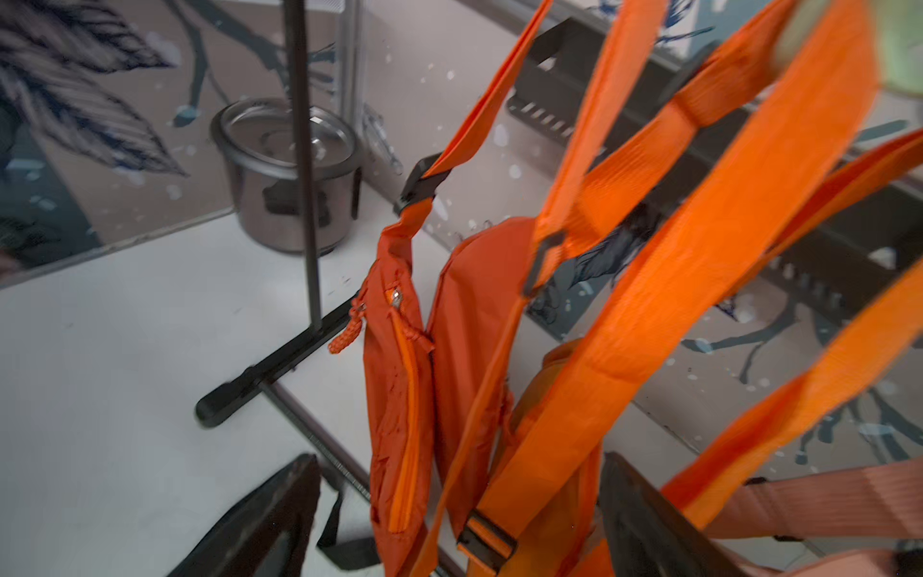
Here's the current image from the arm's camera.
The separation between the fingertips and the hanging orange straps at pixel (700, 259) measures 0.108 meters.
